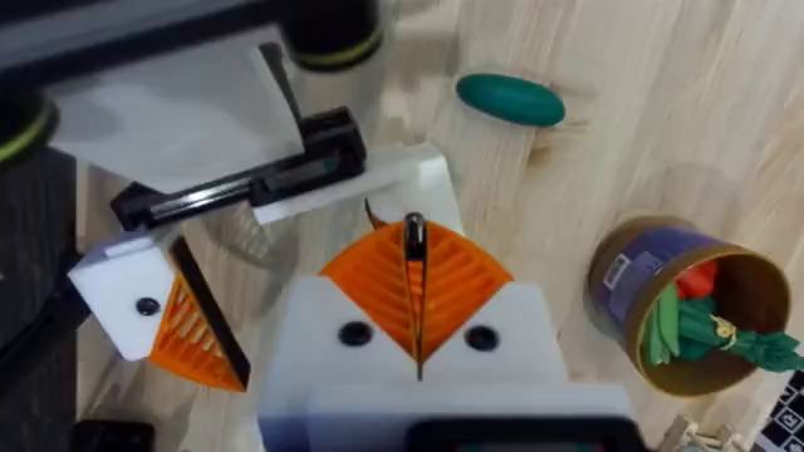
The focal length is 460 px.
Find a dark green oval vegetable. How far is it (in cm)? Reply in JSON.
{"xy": [509, 98], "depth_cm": 35.3}
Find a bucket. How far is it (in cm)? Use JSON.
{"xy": [655, 245], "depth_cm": 38.9}
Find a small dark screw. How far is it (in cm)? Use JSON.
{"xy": [356, 333], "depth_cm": 12.6}
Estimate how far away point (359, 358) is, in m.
0.12
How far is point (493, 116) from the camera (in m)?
0.37
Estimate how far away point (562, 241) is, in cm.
43.8
